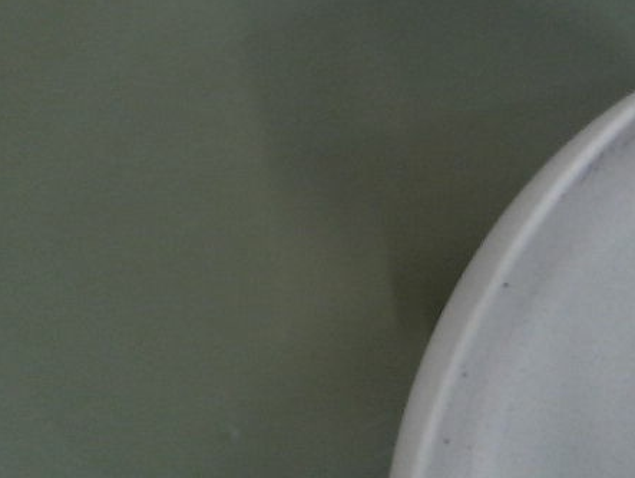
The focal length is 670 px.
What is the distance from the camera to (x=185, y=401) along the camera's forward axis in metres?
0.20

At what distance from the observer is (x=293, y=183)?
19.3cm

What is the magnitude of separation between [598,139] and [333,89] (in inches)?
3.03

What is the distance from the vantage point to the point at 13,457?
184 mm

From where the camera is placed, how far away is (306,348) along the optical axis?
0.673 feet

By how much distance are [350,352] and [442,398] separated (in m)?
0.08

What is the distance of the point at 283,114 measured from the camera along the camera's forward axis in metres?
0.19

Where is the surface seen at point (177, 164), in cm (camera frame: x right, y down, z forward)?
(-3.8, -2.0, 18.3)

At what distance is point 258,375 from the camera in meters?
0.20

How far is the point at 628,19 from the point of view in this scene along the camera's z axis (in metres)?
0.22

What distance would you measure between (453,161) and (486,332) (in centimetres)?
6.4

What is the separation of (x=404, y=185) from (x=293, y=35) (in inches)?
2.21

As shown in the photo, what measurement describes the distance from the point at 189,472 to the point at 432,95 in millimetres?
133

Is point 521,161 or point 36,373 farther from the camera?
point 521,161

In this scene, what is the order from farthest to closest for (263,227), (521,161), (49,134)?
(521,161) > (263,227) > (49,134)

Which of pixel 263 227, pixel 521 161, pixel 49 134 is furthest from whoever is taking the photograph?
pixel 521 161

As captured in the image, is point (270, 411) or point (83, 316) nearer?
point (83, 316)

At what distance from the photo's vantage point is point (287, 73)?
187 millimetres

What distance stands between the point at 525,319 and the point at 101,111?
0.12 metres

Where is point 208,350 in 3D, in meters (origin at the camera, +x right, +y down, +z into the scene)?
(-0.031, 0.032, 0.196)

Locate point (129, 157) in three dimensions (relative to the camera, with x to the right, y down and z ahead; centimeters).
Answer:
(-5.0, -2.2, 17.9)

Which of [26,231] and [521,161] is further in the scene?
[521,161]

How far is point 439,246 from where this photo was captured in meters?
0.21
